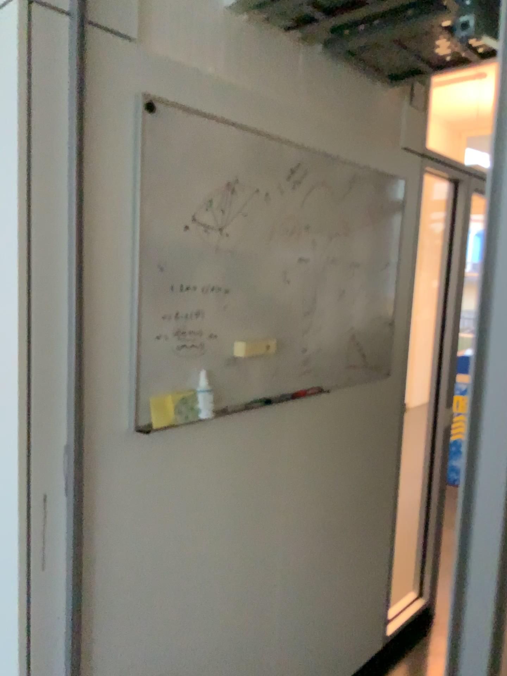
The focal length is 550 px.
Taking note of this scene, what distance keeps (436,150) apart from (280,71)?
128 centimetres

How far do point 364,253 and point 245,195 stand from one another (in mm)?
625

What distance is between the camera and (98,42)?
1.13 meters

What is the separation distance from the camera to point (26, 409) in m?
1.11

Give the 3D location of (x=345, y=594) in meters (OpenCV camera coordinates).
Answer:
(0.36, 1.02, 2.14)

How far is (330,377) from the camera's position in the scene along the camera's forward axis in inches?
73.1

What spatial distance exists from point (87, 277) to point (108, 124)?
0.33 meters

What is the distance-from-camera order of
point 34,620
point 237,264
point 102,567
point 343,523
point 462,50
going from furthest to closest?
1. point 343,523
2. point 462,50
3. point 237,264
4. point 102,567
5. point 34,620

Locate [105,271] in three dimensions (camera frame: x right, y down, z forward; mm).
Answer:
(-320, -128, 1203)

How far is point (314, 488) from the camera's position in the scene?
1.89 meters

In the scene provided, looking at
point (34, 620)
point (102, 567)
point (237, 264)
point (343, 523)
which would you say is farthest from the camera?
point (343, 523)

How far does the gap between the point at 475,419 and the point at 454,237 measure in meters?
2.25

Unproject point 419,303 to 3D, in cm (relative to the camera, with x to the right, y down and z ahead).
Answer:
(104, -17, 343)

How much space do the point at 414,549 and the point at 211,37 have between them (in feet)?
7.96

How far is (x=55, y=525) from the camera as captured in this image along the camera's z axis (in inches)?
46.0

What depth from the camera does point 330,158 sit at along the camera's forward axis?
1.74 m

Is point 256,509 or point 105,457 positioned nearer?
point 105,457

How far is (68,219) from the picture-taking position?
1110 mm

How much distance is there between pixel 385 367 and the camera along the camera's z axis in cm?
215

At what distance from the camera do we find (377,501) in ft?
7.48

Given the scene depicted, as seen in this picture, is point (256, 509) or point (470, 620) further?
point (256, 509)

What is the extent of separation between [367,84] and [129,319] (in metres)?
1.24
